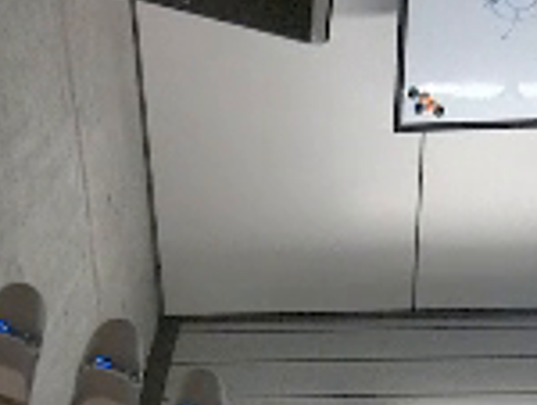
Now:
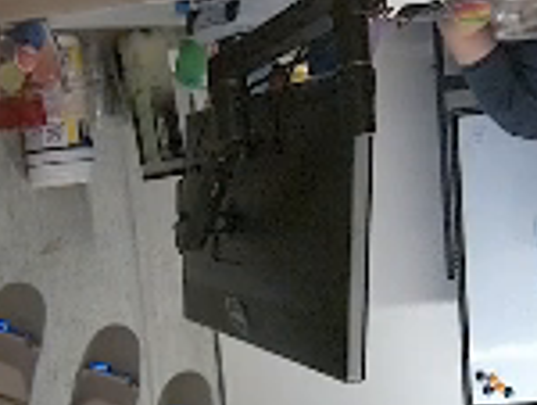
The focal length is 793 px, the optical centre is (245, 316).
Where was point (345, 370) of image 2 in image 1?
[306, 33]
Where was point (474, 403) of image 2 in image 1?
[403, 121]
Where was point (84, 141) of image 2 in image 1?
out of view
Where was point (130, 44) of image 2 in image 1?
out of view
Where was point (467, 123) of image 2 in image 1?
out of view
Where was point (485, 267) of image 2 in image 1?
out of view
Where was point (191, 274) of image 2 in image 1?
out of view
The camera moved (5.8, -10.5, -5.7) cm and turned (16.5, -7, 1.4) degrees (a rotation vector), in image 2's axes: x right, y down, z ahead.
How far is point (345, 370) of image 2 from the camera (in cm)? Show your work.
Same point in image 1: (306, 33)
Lens distortion: small, but non-square pixels can throw off triangulation
Depth by eye ≈ 103.1 cm
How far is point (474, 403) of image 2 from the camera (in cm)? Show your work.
Same point in image 1: (403, 121)
Lens distortion: small, but non-square pixels can throw off triangulation
Depth by eye ≈ 226.8 cm
